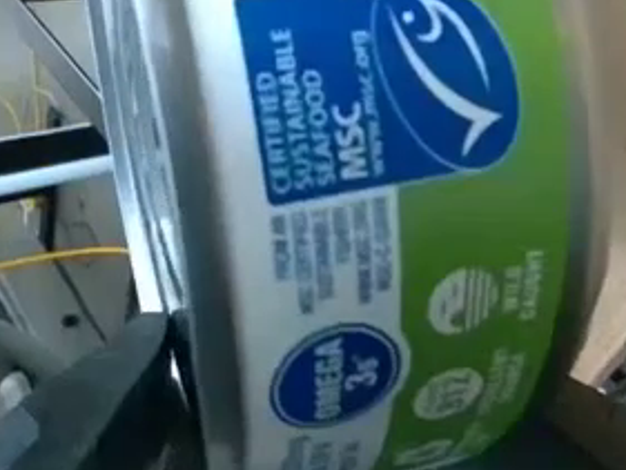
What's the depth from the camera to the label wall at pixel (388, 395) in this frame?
2.8 inches
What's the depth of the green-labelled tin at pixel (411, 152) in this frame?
2.4 inches
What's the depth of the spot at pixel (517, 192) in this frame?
2.5 inches
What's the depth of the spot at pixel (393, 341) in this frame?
2.6 inches
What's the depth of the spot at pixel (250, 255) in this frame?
2.3 inches
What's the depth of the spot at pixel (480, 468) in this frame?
3.4 inches
